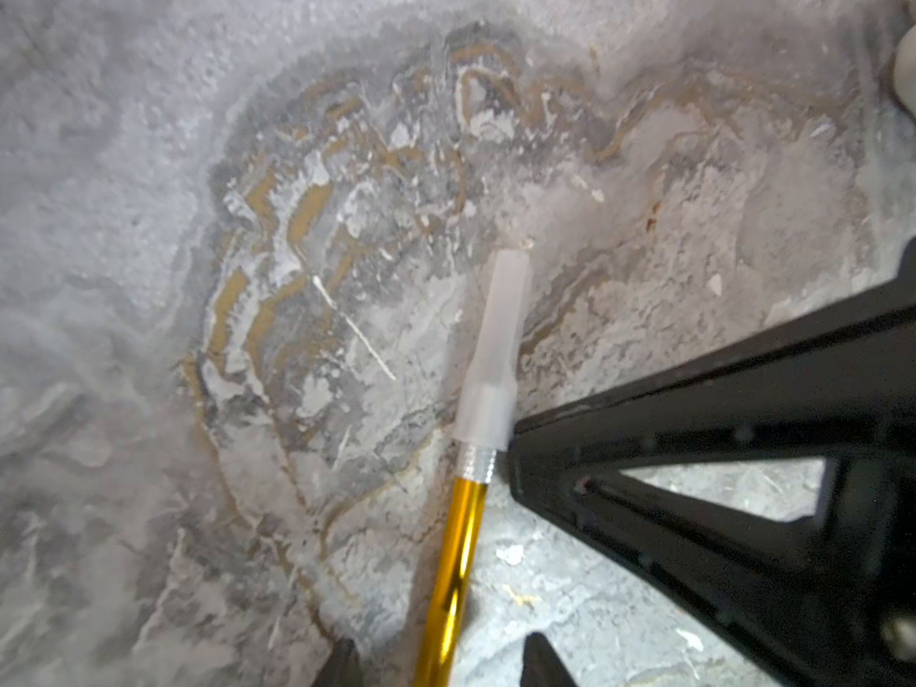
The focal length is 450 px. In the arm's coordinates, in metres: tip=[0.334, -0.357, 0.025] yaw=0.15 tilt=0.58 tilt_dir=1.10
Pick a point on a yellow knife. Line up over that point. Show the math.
Yellow knife: at (443, 601)
Where the gripper would land: (436, 644)
Offset right in the image ≈ 0.001 m
Offset up in the image ≈ 0.009 m
Image right, in the arm's axes = (cos(yaw), sin(yaw)) = (cos(0.15), sin(0.15)) = (0.989, 0.149)
Image up, in the arm's axes = (-sin(yaw), cos(yaw)) = (-0.149, 0.989)
Move = offset right × image right + offset up × image up = 0.001 × (0.989, 0.149) + 0.009 × (-0.149, 0.989) = (0.000, 0.009) m
New position = tip + move = (0.334, -0.357) + (0.000, 0.009) = (0.334, -0.348) m
Distance to move = √(0.000² + 0.009²) = 0.009 m
Lined up before the move (within 0.02 m)? 0.009 < 0.02, so yes
